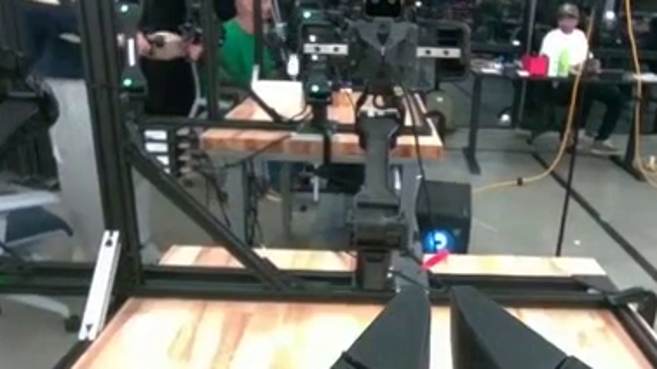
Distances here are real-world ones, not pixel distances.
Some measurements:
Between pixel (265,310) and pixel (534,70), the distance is 319 centimetres.
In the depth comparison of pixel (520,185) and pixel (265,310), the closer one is pixel (265,310).
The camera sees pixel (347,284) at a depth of 86 centimetres.
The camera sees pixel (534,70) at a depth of 353 centimetres.
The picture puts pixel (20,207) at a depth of 199 centimetres.
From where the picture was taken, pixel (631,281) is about 242 centimetres away.
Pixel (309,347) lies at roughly 73 centimetres from the camera.
